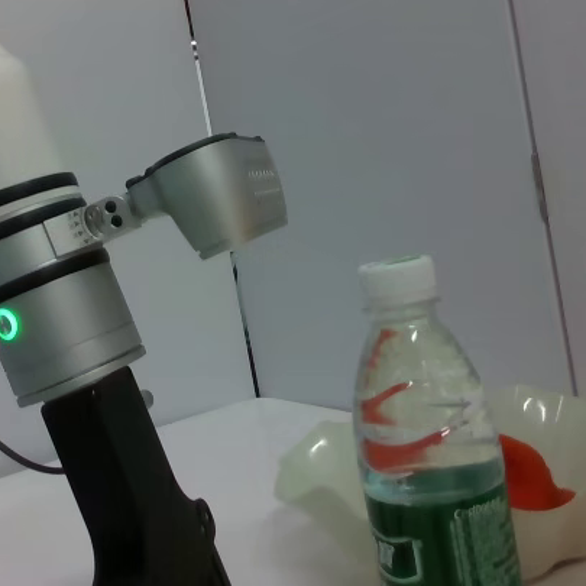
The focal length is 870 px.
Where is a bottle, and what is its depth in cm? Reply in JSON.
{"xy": [431, 462], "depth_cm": 35.2}
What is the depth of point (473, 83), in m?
0.636
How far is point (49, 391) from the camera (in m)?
0.366
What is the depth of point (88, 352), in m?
0.364
